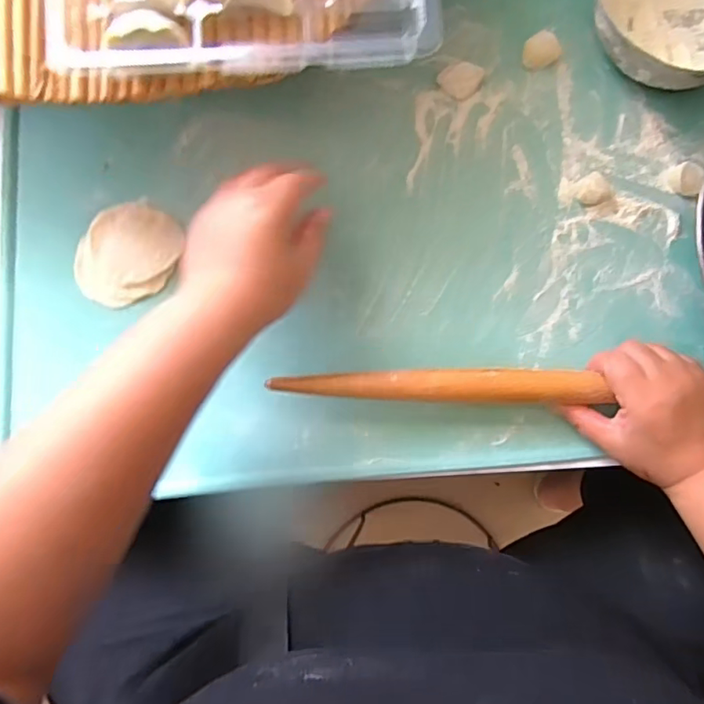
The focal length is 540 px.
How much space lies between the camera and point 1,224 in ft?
1.526

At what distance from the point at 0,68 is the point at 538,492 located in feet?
2.821

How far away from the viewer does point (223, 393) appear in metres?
0.410

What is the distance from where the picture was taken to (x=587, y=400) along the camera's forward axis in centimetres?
37.7

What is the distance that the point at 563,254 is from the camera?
421mm

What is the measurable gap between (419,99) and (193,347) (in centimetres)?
28.9

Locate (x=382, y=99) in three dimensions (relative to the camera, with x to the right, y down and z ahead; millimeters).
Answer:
(28, -208, 456)

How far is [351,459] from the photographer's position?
1.336 feet

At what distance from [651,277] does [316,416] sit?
287mm

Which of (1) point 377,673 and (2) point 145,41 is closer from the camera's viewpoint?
(1) point 377,673

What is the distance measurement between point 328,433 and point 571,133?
1.043 ft

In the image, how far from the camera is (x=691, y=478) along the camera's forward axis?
0.339m

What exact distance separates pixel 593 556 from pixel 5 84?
514 mm

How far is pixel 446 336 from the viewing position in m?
0.420

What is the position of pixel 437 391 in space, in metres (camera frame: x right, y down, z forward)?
(0.062, 0.028, 0.379)

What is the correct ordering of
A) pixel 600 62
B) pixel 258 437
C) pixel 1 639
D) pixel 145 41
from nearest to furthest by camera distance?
pixel 1 639
pixel 145 41
pixel 258 437
pixel 600 62

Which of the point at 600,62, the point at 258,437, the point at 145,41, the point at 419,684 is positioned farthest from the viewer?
the point at 600,62

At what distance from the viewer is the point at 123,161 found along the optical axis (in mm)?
467

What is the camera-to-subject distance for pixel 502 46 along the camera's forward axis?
1.509ft

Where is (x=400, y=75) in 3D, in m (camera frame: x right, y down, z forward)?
(0.043, -0.230, 0.458)

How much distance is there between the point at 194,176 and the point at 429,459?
28.9 centimetres

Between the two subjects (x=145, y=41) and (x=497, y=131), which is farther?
(x=497, y=131)

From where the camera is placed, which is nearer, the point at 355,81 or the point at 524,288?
the point at 524,288
